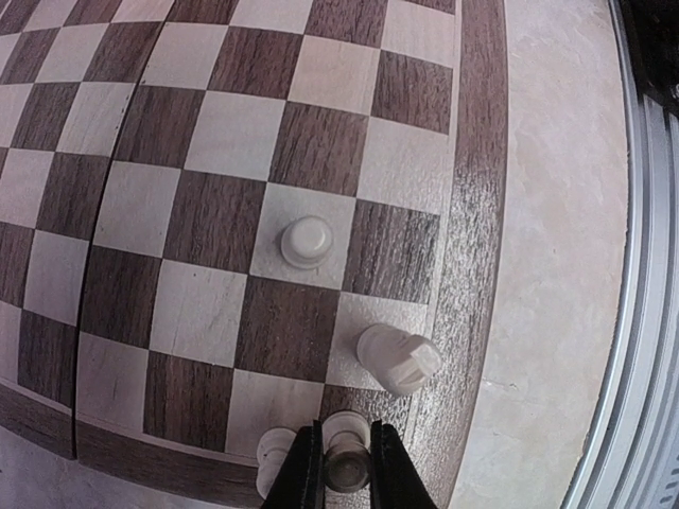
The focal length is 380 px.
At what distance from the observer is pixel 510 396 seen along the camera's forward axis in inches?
5.82

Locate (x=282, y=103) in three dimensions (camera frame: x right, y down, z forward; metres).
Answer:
(-0.020, -0.053, 0.122)

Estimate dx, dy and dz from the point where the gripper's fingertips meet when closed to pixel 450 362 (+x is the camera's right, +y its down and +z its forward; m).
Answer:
(0.036, -0.014, 0.027)

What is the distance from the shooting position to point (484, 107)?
5.18 inches

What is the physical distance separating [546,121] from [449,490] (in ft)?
0.57

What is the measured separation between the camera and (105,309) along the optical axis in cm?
10.9

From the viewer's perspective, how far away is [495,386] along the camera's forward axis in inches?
5.80

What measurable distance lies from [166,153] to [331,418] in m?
0.10

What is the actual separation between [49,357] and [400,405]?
128 mm

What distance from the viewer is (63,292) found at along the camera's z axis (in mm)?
108

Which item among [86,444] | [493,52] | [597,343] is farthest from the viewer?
[597,343]

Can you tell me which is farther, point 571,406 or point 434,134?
point 571,406

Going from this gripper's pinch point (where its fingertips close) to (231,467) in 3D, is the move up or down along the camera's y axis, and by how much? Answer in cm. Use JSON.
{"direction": "down", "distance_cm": 2.1}

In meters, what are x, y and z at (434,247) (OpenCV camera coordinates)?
(0.032, -0.002, 0.124)

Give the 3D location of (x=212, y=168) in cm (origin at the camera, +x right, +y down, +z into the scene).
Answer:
(-4.2, -2.9, 11.8)

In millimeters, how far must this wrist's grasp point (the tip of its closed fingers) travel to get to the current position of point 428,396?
38

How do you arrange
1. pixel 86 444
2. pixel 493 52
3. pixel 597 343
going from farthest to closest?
pixel 597 343 → pixel 493 52 → pixel 86 444

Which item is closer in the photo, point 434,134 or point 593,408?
point 434,134

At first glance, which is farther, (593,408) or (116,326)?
(593,408)

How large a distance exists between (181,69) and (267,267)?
8.1 centimetres

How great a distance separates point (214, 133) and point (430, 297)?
92 mm

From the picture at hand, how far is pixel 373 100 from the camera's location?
0.414 ft

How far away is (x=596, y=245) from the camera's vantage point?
16.0 cm

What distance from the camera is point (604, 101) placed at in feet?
0.56

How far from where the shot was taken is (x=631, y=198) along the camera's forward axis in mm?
166

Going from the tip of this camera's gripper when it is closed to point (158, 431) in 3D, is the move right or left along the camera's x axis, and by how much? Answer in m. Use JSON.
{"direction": "left", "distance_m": 0.063}

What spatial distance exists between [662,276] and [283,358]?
214 mm
